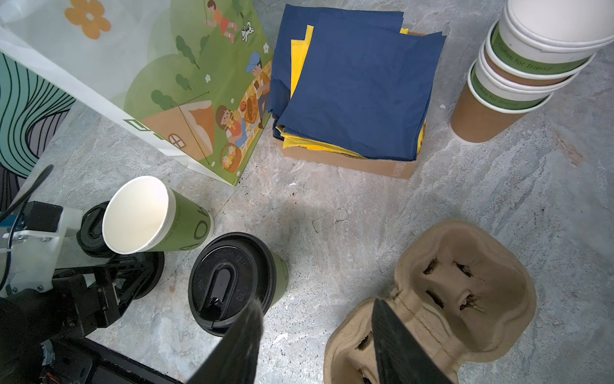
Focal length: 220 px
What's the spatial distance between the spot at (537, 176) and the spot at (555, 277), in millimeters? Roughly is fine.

123

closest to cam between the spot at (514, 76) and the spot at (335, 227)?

spot at (514, 76)

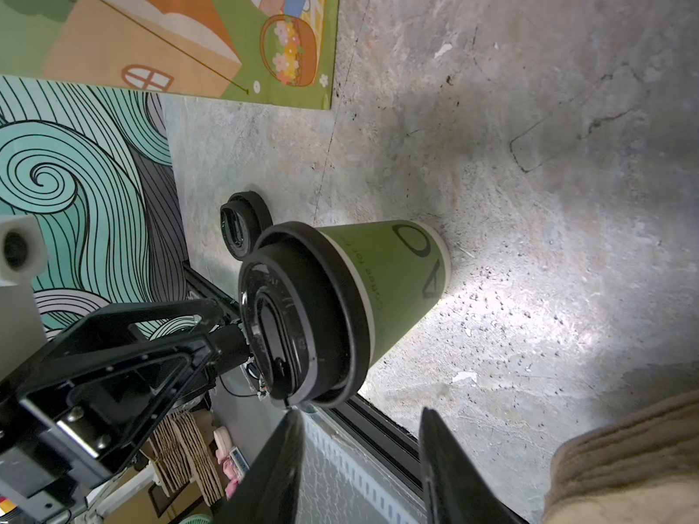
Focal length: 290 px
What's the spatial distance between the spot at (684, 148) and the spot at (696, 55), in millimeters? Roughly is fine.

32

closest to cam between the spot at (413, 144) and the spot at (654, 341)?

spot at (654, 341)

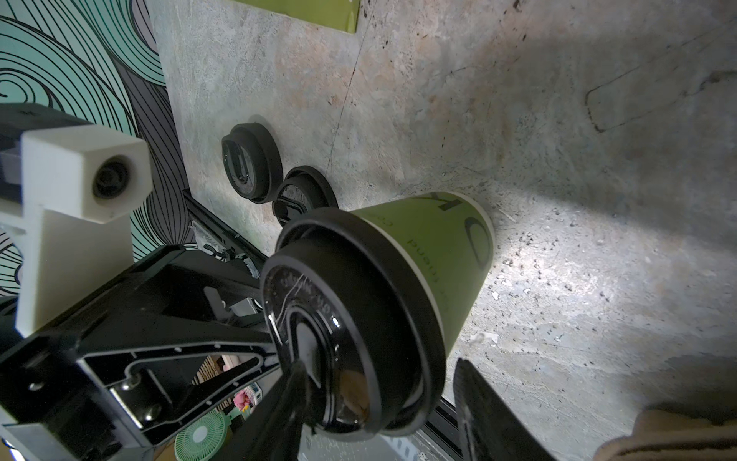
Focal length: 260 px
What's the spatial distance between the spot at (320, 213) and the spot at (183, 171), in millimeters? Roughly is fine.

643

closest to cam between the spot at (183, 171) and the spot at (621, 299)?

spot at (621, 299)

